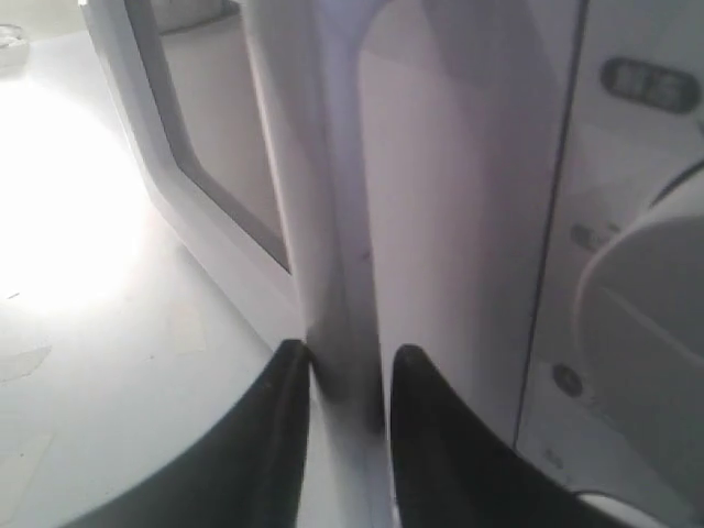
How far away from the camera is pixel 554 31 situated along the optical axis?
0.249 ft

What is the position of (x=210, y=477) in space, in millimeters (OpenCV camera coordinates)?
(-17, 29, 68)

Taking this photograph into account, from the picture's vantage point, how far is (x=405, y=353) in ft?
0.360

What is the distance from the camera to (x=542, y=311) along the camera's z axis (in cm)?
10.0

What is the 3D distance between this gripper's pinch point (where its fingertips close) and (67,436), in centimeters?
22.1

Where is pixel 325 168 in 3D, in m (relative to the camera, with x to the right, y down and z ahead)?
(-0.004, -0.011, 0.085)

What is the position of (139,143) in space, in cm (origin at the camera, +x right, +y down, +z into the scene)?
(-13.2, -6.1, 33.9)

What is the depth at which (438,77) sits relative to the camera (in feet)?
0.317

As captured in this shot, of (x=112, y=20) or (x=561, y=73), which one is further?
(x=112, y=20)

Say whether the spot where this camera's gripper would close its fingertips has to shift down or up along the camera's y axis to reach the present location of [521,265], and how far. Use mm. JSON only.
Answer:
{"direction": "up", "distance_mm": 27}

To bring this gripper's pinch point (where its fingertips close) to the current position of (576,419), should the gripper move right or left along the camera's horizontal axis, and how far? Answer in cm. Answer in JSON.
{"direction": "right", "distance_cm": 4.4}

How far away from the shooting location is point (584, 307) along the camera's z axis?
0.074 metres

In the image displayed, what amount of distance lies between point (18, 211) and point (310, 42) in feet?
1.501

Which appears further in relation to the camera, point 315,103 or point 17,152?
point 17,152

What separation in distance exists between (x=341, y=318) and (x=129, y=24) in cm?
26.3

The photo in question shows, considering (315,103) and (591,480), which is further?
(591,480)

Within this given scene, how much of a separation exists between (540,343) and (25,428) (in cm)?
27.9

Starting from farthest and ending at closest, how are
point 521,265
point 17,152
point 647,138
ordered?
point 17,152 → point 521,265 → point 647,138

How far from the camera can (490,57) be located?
0.281 ft

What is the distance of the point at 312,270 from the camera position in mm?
97

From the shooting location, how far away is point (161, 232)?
16.27 inches

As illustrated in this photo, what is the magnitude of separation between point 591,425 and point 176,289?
0.305 metres

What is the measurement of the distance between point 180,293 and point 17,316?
0.102 metres

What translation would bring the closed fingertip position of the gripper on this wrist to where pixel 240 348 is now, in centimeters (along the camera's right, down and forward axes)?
(-6.4, 3.1, 19.7)

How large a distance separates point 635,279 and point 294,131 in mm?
51

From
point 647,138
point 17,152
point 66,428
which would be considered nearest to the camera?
point 647,138

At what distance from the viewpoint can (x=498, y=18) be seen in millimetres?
82
